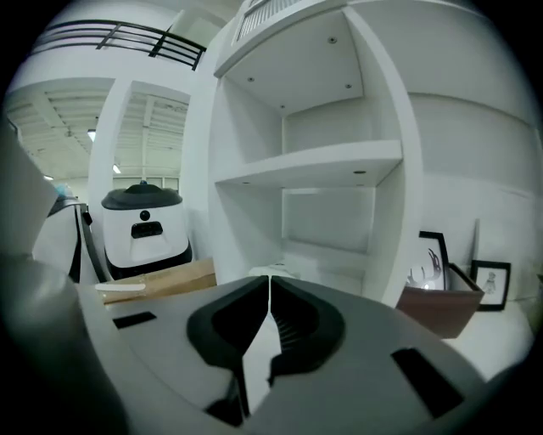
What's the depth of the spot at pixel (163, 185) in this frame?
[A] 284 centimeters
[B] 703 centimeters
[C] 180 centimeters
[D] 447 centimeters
D
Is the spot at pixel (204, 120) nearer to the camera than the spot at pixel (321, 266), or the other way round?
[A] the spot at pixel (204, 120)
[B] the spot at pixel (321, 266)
B
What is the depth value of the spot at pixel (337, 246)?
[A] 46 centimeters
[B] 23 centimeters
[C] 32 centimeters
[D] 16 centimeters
C
